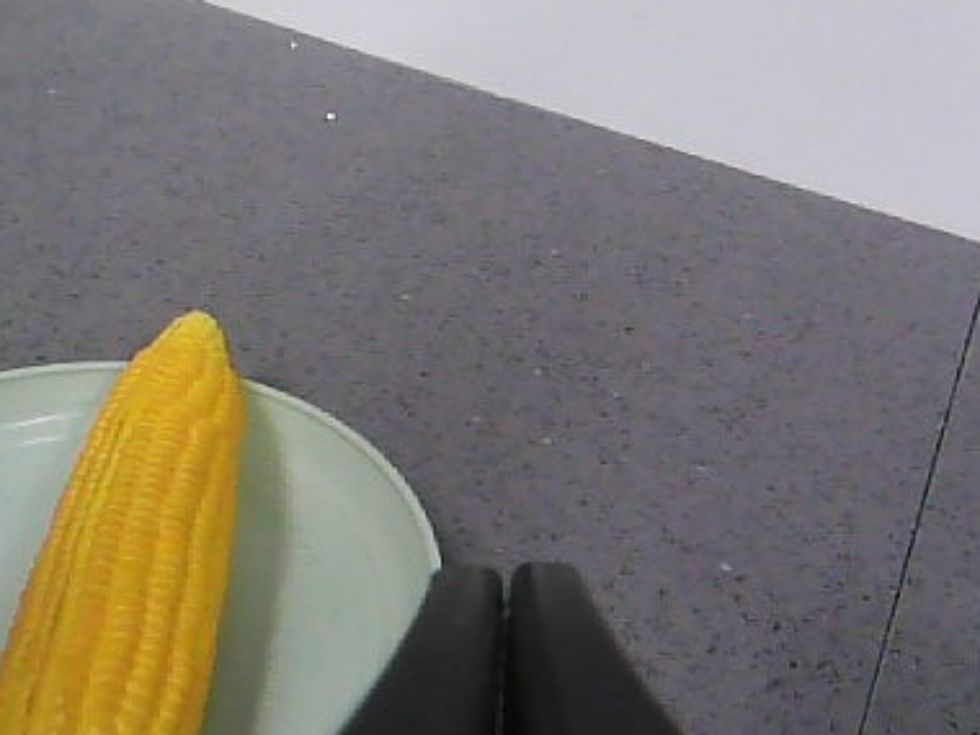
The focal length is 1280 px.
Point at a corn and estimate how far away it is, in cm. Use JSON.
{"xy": [88, 723], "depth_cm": 29.1}
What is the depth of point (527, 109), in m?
0.658
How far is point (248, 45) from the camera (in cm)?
68.7
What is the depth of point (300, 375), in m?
0.457
